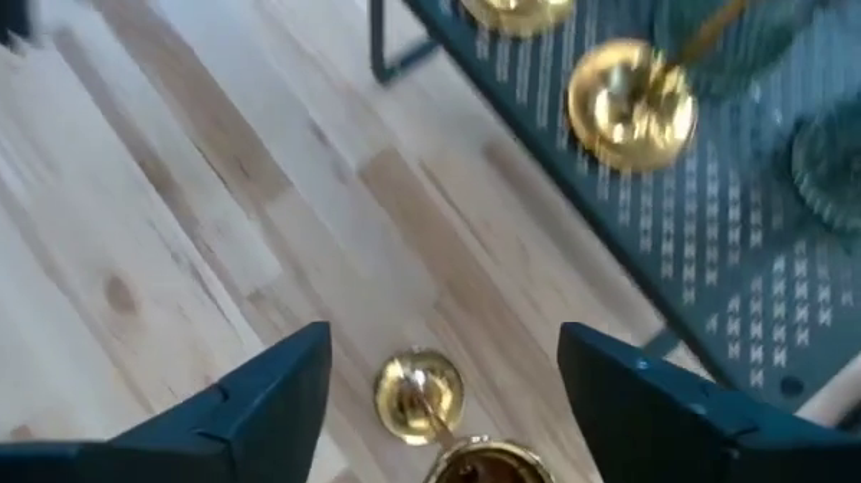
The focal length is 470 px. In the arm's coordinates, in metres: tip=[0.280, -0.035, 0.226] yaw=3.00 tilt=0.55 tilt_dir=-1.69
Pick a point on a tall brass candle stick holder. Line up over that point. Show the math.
Tall brass candle stick holder: at (633, 107)
Going straight down, the gripper lands at: (428, 345)
Error right in the picture ≈ 0.094 m
Error up in the picture ≈ 0.112 m
Picture right, in the arm's axes = (cos(yaw), sin(yaw)) = (cos(3.00), sin(3.00)) = (-0.990, 0.141)
Picture up, in the arm's axes = (-sin(yaw), cos(yaw)) = (-0.141, -0.990)
Move = error right × picture right + error up × picture up = 0.094 × (-0.990, 0.141) + 0.112 × (-0.141, -0.990) = (-0.109, -0.098) m
Target = tip + move = (0.280, -0.035) + (-0.109, -0.098) = (0.171, -0.133) m
Length of the move = √((-0.109)² + (-0.098)²) = 0.147 m
Lined up before moving (within 0.02 m)? 0.147 ≥ 0.02, so no
